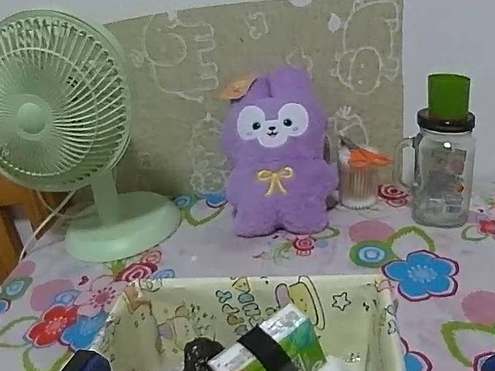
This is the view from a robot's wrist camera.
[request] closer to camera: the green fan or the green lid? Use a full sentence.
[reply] Comparing the green fan with the green lid, the nearer to the camera is the green fan.
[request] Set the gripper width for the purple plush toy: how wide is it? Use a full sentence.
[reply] The width across the purple plush toy works out to 12.1 cm.
